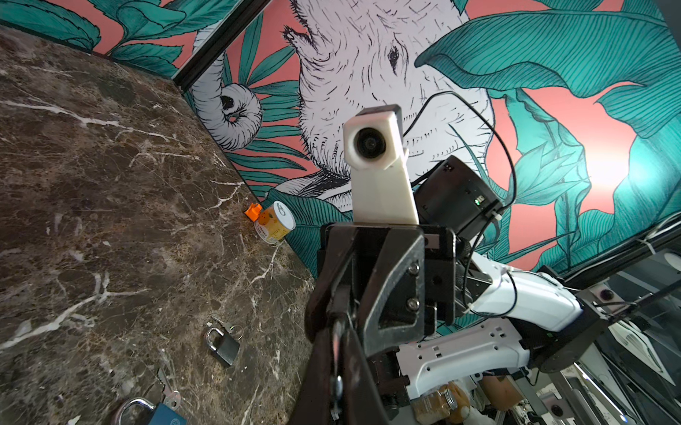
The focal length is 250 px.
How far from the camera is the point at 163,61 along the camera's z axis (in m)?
0.587

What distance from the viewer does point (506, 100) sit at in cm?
58.5

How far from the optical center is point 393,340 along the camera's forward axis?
0.442 ft

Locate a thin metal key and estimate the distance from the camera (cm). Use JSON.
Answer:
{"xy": [336, 386], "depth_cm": 6.9}

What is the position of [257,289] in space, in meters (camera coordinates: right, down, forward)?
(-0.157, 0.133, 0.464)

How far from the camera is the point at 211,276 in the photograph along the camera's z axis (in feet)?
1.287

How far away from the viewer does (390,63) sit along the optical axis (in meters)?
0.602

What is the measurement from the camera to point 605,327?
0.344 m

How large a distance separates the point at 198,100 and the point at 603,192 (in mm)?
1079

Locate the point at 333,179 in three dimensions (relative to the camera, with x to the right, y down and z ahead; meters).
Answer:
(-0.021, -0.088, 0.688)

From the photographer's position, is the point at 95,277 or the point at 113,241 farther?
the point at 113,241

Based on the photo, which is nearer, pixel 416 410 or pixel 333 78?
pixel 333 78

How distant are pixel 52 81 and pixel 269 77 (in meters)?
0.418

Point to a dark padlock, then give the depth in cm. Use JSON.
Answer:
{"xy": [222, 344], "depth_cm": 33.8}

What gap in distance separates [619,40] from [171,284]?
3.143ft

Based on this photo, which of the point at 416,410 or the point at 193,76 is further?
the point at 416,410

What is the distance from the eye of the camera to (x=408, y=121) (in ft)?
2.058

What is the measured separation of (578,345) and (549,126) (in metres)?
0.467

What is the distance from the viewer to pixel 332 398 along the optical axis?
0.069 metres
